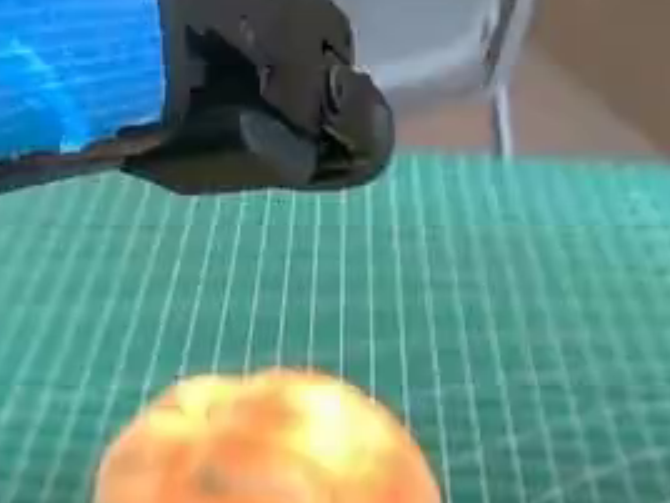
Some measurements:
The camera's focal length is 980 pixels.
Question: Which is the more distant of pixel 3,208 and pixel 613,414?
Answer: pixel 3,208

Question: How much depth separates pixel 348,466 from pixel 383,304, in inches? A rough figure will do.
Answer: 5

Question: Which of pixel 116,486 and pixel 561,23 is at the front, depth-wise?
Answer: pixel 116,486

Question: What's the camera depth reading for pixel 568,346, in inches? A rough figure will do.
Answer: 13

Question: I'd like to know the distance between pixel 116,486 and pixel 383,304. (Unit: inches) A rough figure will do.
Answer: 6

